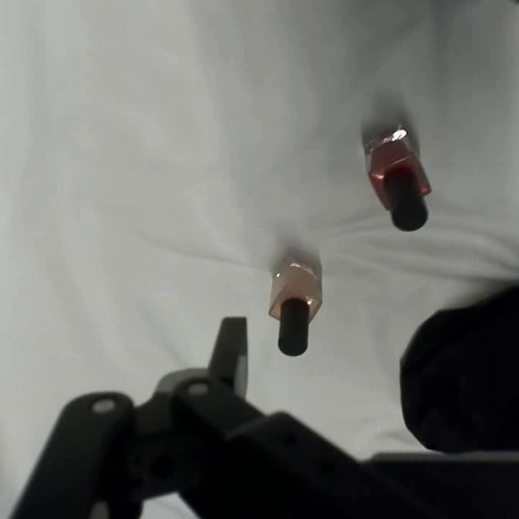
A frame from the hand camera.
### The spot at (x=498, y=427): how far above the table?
Its height is 0.086 m.

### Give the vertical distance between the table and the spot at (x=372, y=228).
Its height is 0.000 m.

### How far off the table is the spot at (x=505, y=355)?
Its height is 0.050 m.

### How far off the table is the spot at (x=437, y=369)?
Its height is 0.031 m.

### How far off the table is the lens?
It's 0.303 m up.

